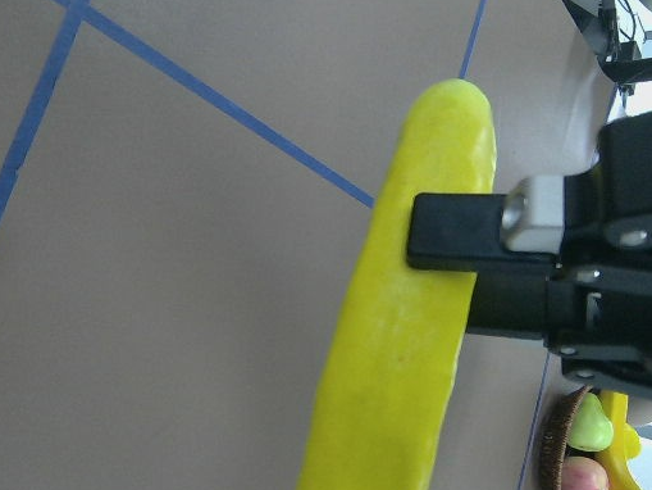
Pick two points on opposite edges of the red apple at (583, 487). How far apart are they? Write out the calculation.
Actual size ≈ 6.5 cm
Opposite edges: (561, 487), (607, 487)
Size in the image = 607 - 561 = 46 px
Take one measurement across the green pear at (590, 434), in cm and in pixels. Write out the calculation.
Actual size ≈ 6.6 cm
Opposite edges: (583, 450), (602, 410)
Size in the image = sqrt((602 - 583)^2 + (450 - 410)^2) = 44 px
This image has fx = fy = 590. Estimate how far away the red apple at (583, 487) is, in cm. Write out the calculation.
Depth = focal length * actual size / size in the image = 590 * 6.5 / 46 = 83.4 cm
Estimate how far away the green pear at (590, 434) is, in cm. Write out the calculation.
Depth = focal length * actual size / size in the image = 590 * 6.6 / 44 = 88.5 cm
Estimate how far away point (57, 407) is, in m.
0.361
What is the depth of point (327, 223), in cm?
51.5
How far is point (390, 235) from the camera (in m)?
0.174
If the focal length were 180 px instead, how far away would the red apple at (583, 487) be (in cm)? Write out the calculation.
Depth = focal length * actual size / size in the image = 180 * 6.5 / 46 = 25.4 cm
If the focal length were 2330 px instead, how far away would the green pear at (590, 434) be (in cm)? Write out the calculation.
Depth = focal length * actual size / size in the image = 2330 * 6.6 / 44 = 349.5 cm
